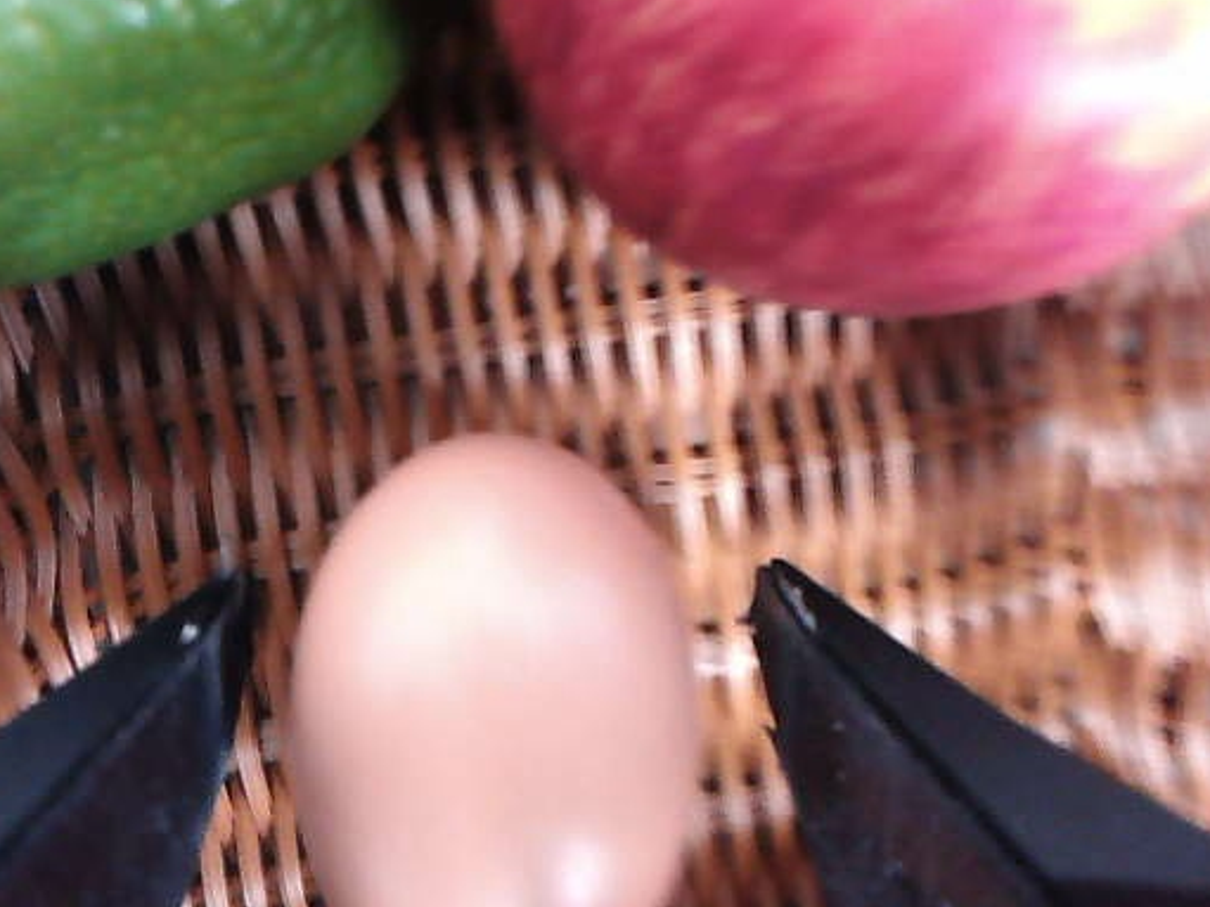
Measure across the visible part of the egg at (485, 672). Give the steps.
Real size ≈ 4.0 cm
Endpoints: (294, 672), (692, 672)
Apparent size = 692 − 294 = 398 px
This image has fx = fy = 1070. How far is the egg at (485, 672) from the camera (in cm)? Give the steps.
Depth = focal length × real size / apparent size = 1070 × 4.0 / 398 = 10.8 cm
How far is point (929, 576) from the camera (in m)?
0.138
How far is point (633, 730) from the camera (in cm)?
10.2
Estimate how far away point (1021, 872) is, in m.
0.072
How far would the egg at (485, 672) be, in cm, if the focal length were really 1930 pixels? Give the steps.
Depth = focal length × real size / apparent size = 1930 × 4.0 / 398 = 19.4 cm
